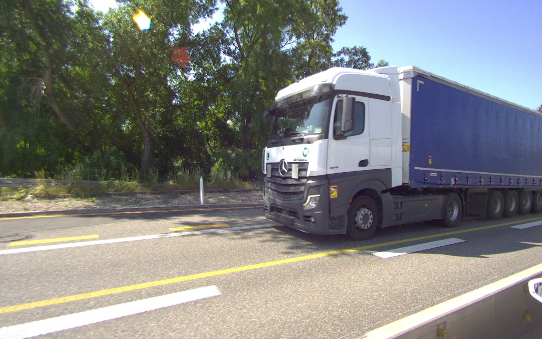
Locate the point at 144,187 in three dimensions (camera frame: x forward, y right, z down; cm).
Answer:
(1303, -603, 73)

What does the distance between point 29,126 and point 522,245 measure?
70.0ft

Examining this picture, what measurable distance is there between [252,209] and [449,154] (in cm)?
635

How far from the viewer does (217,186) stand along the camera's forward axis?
15209 mm

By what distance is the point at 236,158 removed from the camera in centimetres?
1958

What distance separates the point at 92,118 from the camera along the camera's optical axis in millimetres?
16982

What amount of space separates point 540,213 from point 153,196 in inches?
623

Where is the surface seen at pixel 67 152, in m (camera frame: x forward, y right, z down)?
(17.64, -13.04, -1.14)

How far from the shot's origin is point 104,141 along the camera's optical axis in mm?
17299

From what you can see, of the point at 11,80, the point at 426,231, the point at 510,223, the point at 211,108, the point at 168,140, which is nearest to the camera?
the point at 426,231

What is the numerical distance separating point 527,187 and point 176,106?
25574 mm

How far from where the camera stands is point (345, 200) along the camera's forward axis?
20.7ft

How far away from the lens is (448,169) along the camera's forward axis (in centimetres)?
787

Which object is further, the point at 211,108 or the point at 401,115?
the point at 211,108

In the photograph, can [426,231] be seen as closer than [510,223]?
Yes

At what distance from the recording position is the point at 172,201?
11752 millimetres

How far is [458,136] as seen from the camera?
8082 mm

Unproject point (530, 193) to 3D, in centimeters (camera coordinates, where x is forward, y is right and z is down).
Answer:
(1140, 1057, 85)

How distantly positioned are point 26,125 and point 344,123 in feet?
56.5

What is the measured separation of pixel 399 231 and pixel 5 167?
19271 mm

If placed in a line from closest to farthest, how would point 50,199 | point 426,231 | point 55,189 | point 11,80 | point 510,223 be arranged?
point 426,231
point 510,223
point 50,199
point 55,189
point 11,80

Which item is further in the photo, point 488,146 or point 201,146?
point 201,146

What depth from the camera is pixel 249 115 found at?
2077 centimetres
